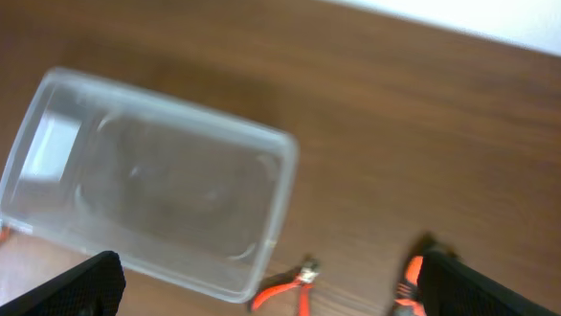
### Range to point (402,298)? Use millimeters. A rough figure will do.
410

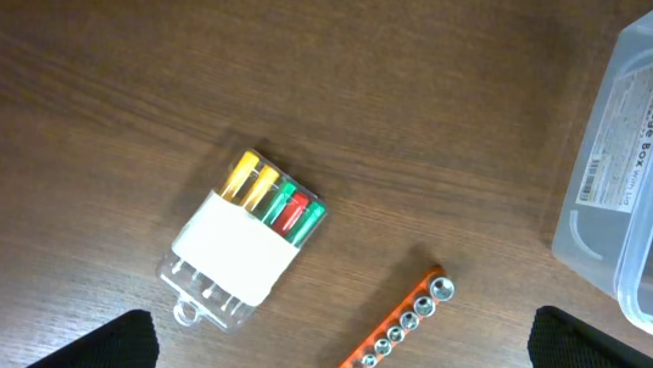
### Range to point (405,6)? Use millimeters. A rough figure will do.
269

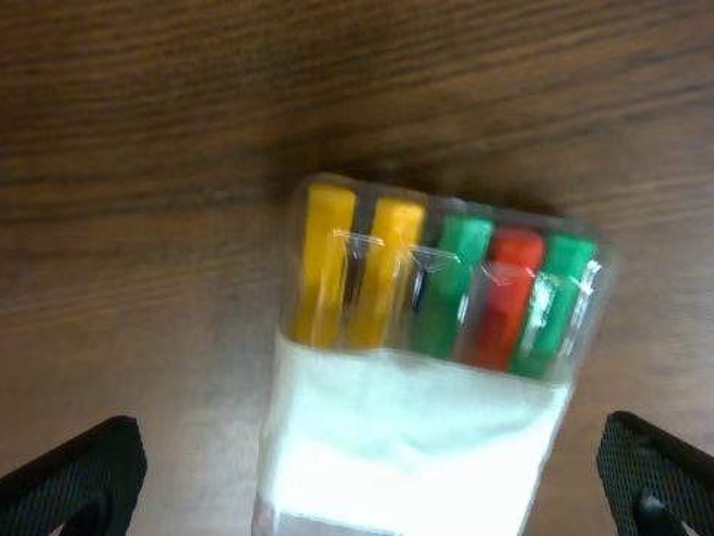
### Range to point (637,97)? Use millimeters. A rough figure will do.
105

